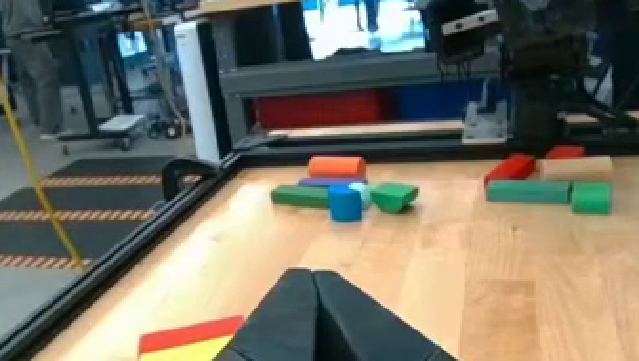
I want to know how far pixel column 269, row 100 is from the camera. Around 259.4 cm.
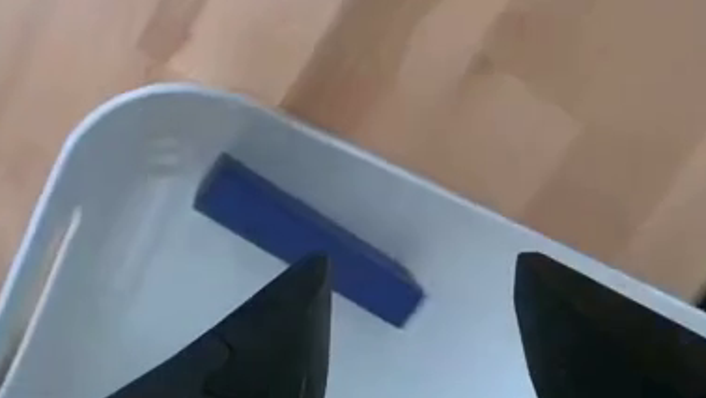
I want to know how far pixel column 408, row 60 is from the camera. Around 19.7 cm.
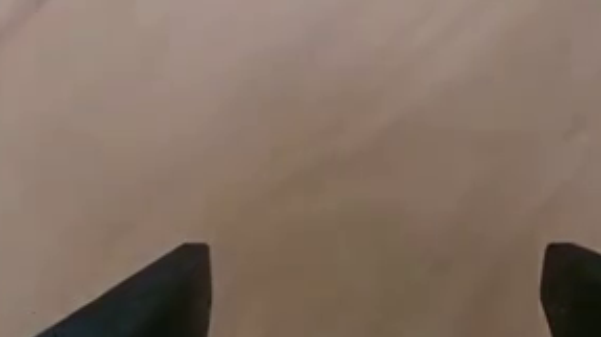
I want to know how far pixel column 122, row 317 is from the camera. Around 7.8 cm.
